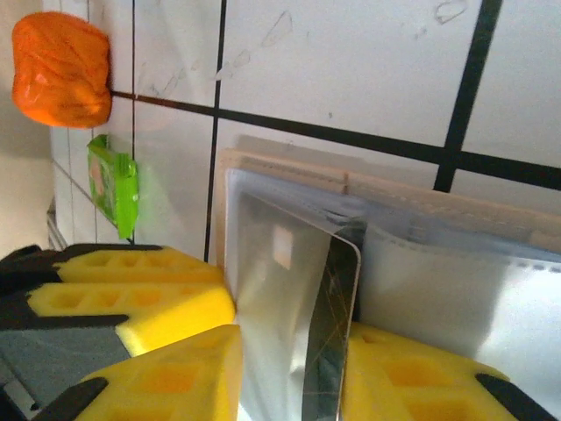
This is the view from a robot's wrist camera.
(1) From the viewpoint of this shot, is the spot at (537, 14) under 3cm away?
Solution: nope
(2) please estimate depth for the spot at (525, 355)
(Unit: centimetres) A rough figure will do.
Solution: approximately 6cm
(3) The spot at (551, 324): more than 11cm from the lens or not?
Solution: nope
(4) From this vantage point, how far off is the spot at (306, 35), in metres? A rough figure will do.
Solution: approximately 0.10m
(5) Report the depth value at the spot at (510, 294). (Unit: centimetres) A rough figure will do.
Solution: approximately 6cm
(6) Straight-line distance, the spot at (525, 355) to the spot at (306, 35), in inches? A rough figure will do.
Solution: approximately 4in
